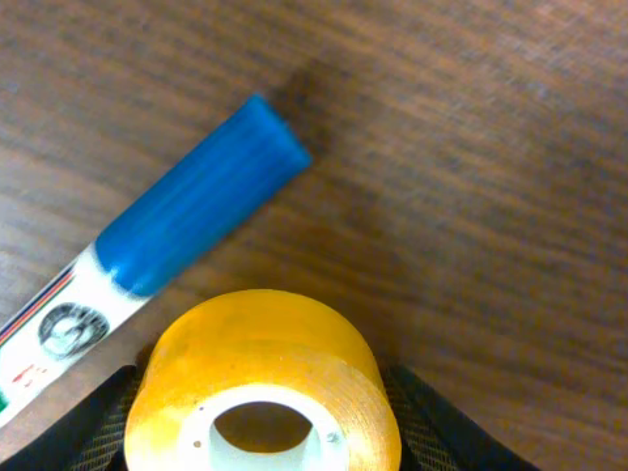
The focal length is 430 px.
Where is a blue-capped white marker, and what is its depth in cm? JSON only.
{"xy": [249, 157], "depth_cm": 6.7}
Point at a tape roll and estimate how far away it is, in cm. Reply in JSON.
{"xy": [261, 352], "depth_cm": 7.2}
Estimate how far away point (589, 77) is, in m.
0.074
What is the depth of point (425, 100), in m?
0.076
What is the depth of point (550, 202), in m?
0.082
